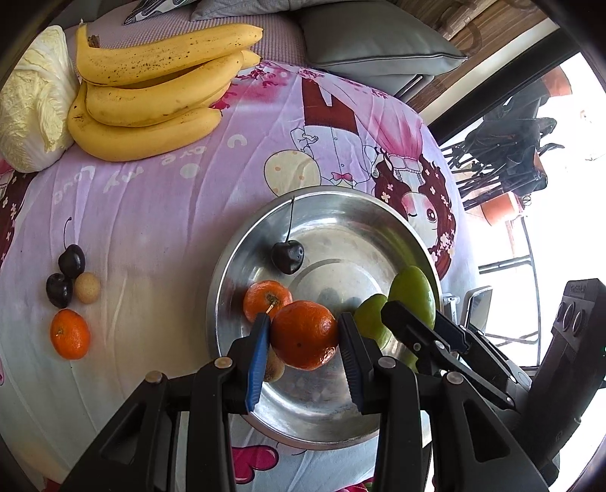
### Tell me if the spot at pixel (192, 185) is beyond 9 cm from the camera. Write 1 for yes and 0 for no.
1

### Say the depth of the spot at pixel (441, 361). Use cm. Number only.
10.0

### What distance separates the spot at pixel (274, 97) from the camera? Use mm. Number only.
245

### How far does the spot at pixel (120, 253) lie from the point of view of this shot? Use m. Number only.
0.151

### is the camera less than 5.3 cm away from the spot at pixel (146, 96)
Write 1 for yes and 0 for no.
0

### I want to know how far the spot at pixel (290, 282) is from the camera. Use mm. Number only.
202

